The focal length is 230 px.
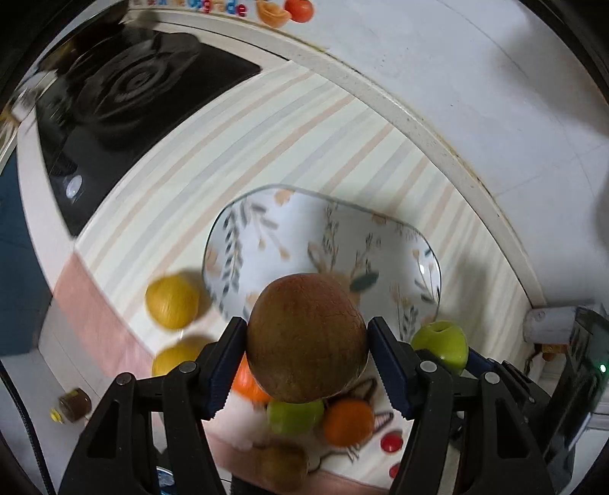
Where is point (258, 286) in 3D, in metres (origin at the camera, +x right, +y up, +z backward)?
(-0.050, -0.029, -0.240)

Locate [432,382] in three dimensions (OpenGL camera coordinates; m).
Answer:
(0.044, -0.043, -0.064)

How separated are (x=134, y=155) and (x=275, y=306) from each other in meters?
0.311

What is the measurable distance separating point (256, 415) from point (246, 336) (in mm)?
187

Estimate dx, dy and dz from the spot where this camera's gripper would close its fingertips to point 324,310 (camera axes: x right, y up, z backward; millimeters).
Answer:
(8, 12, 28)

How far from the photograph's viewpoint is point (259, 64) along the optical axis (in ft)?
0.983

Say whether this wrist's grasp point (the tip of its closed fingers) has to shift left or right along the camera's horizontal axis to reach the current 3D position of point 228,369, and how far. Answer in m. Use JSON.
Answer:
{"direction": "left", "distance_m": 0.032}

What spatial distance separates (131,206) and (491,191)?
0.539 meters

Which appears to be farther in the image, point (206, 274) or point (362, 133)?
point (362, 133)

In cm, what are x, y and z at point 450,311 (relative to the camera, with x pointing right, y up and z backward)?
(21.3, -7.8, -29.1)

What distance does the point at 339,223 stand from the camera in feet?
0.865

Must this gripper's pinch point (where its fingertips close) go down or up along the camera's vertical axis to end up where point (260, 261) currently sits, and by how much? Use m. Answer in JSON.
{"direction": "up", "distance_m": 0.032}

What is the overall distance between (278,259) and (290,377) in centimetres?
16.7

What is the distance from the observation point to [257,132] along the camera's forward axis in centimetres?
27.7

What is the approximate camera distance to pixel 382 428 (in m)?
0.246

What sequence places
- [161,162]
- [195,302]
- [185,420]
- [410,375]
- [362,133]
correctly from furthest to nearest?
[362,133], [161,162], [195,302], [410,375], [185,420]

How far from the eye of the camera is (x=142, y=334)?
212 mm

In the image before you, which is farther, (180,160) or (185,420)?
(180,160)

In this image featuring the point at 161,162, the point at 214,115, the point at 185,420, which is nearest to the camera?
the point at 185,420

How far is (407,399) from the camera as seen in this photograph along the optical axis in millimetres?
64

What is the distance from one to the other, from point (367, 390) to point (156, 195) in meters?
0.359

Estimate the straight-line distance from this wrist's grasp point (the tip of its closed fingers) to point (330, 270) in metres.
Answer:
0.133

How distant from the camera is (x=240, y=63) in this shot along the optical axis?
0.958 ft

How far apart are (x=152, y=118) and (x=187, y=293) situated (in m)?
0.276

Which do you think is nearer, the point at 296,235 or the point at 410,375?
the point at 410,375

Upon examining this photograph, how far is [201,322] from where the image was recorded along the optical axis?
0.754 ft

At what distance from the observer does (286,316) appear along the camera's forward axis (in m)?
0.098
